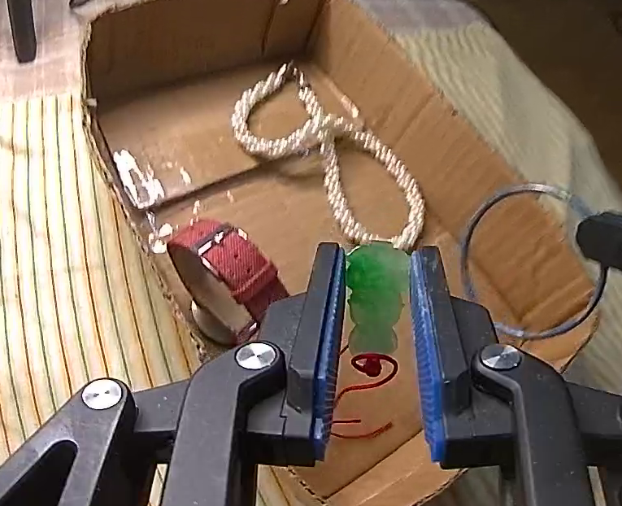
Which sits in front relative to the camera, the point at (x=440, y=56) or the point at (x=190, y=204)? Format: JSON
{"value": "point at (x=190, y=204)"}
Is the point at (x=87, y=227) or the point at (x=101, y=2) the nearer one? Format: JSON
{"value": "point at (x=87, y=227)"}
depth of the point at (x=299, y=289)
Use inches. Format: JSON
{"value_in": 9.9}
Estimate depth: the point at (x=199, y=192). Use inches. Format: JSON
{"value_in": 10.2}
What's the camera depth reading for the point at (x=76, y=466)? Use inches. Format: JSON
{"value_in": 2.5}
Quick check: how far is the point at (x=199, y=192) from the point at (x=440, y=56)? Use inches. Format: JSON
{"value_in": 9.3}
